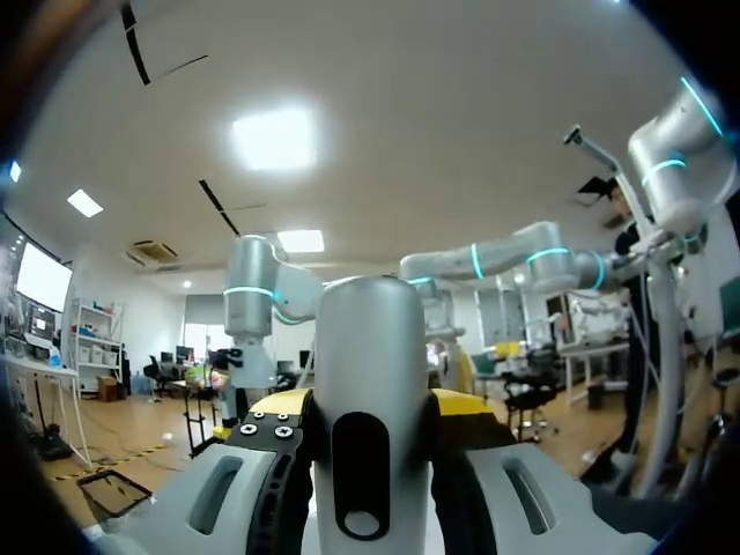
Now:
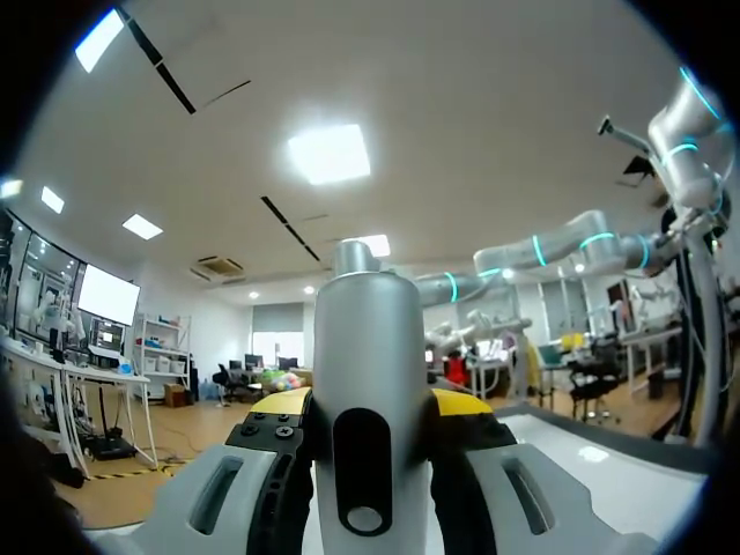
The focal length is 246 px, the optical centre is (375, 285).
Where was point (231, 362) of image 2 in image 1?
[163, 354]
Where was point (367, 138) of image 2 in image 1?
[317, 126]
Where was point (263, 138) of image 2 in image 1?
[209, 117]
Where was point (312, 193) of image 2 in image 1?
[252, 181]
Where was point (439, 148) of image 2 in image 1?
[387, 146]
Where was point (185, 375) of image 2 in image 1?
[117, 367]
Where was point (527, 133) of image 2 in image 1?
[483, 142]
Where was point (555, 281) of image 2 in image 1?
[491, 289]
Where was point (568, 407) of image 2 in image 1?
[503, 416]
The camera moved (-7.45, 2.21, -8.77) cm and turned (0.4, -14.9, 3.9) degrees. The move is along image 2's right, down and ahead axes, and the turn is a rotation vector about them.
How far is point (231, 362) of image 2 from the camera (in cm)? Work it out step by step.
Same point in image 1: (163, 354)
Lens distortion: too large to triangulate
Depth ≈ 517.5 cm
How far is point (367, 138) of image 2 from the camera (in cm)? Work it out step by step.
Same point in image 1: (317, 126)
Lens distortion: too large to triangulate
Depth ≈ 178.7 cm
